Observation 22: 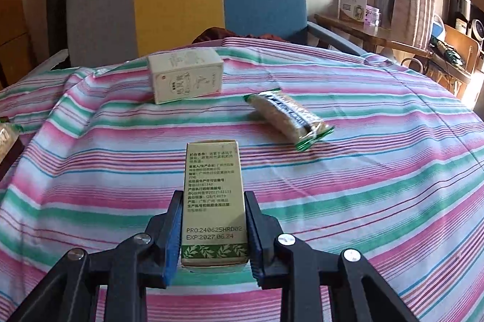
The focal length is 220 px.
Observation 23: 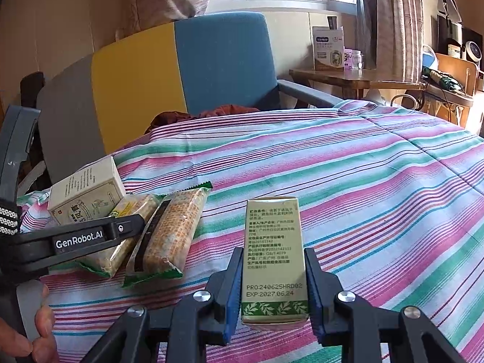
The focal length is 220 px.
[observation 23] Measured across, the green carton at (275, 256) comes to 1.2 inches.
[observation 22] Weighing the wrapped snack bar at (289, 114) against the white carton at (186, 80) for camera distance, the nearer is the wrapped snack bar.
